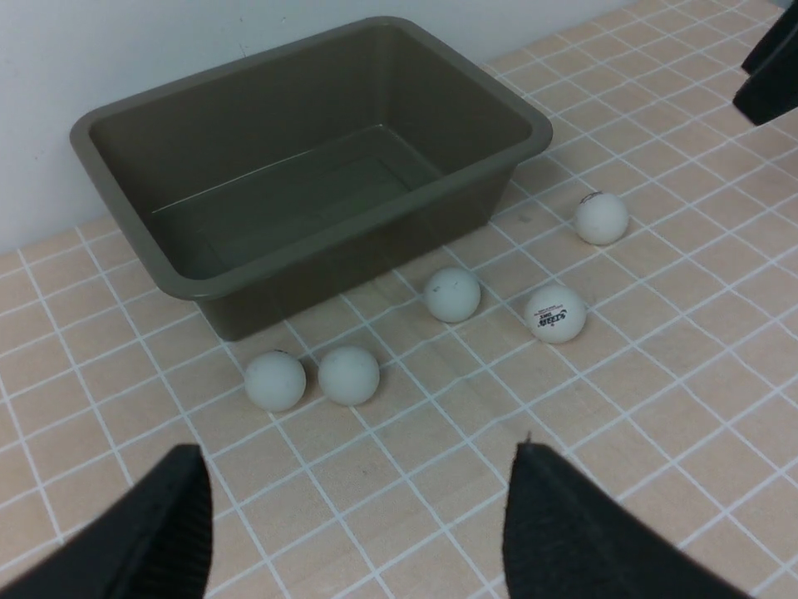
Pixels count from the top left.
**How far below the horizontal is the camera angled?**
48 deg

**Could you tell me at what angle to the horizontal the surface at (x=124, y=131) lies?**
81 deg

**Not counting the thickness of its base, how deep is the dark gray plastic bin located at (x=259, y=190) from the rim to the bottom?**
4 in

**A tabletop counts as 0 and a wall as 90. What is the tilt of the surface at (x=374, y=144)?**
0 deg

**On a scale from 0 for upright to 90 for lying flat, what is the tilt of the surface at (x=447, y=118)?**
9 deg

